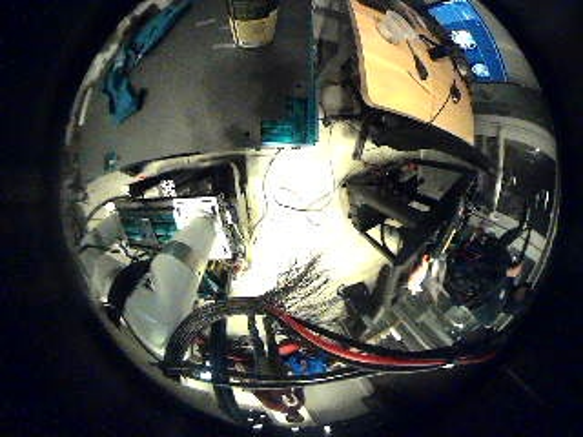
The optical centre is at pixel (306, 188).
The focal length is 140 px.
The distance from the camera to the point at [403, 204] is 59.3 centimetres.
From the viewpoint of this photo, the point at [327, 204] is 125.4 centimetres away.
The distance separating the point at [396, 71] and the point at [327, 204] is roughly 110.7 centimetres.
